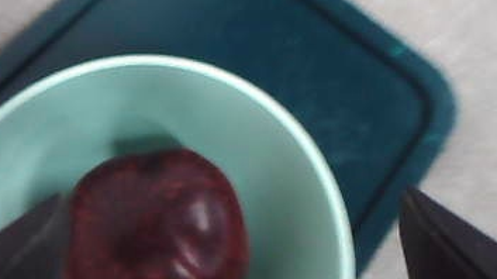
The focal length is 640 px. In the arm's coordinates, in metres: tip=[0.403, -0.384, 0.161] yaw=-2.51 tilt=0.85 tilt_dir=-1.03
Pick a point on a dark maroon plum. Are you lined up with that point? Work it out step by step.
Dark maroon plum: at (154, 245)
Spot straight below the gripper: (217, 276)
Gap right in the image ≈ -0.019 m
Gap up in the image ≈ 0.006 m
Image right, in the arm's axes = (cos(yaw), sin(yaw)) = (cos(-2.51), sin(-2.51)) = (-0.807, -0.590)
Image up, in the arm's axes = (-sin(yaw), cos(yaw)) = (0.590, -0.807)
Move = gap right * image right + gap up * image up = -0.019 * (-0.807, -0.590) + 0.006 * (0.590, -0.807) = (0.019, 0.006) m
Goal = tip + move = (0.403, -0.384) + (0.019, 0.006) = (0.422, -0.378) m
Distance to move = sqrt(0.019^2 + 0.006^2) = 0.01992 m
Lined up (within 0.02 m)? 0.01992 < 0.02, so yes
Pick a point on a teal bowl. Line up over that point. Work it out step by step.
Teal bowl: at (300, 183)
Spot straight below the gripper: (217, 276)
Gap right in the image ≈ 0.028 m
Gap up in the image ≈ 0.029 m
Image right, in the arm's axes = (cos(yaw), sin(yaw)) = (cos(-2.51), sin(-2.51)) = (-0.807, -0.590)
Image up, in the arm's axes = (-sin(yaw), cos(yaw)) = (0.590, -0.807)
Move = gap right * image right + gap up * image up = 0.028 * (-0.807, -0.590) + 0.029 * (0.590, -0.807) = (-0.005, -0.040) m
Goal = tip + move = (0.403, -0.384) + (-0.005, -0.040) = (0.398, -0.424) m
Distance to move = sqrt((-0.005)^2 + (-0.040)^2) = 0.040 m
Already lined up (within 0.02 m)? 0.040 >= 0.02, so no
